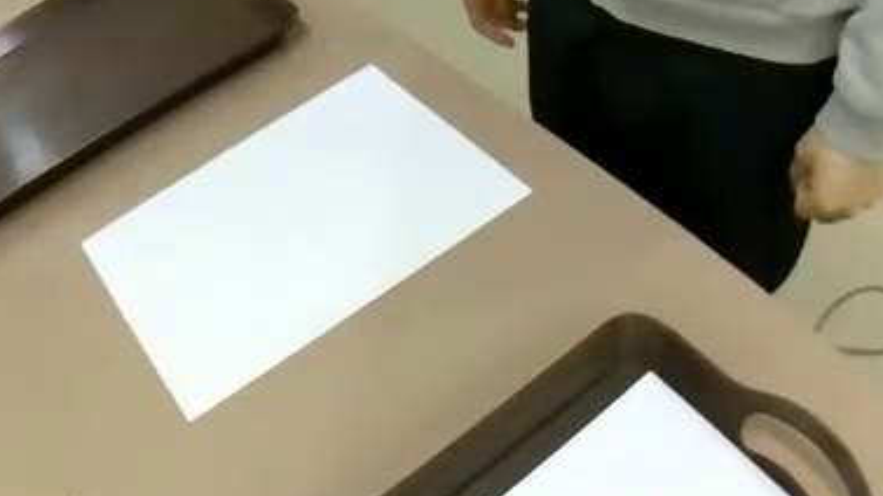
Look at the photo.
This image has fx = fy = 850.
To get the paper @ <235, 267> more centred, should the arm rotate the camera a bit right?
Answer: no
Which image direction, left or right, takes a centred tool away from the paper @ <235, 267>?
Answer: right
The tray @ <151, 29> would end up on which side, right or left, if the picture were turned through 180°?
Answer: right
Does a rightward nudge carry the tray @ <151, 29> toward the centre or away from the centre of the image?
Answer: toward the centre
